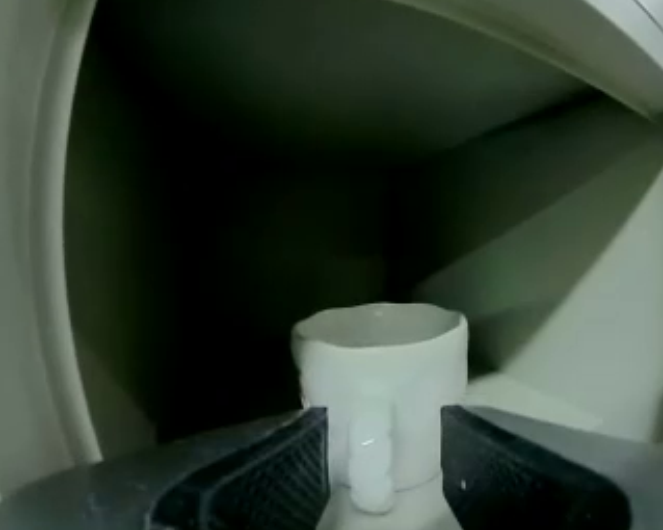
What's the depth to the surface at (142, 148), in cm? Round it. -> around 20 centimeters
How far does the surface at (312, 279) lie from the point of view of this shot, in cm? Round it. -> around 46 centimeters
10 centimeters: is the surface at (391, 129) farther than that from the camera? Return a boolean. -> true
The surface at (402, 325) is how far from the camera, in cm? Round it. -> around 21 centimeters
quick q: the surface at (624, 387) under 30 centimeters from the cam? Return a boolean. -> true
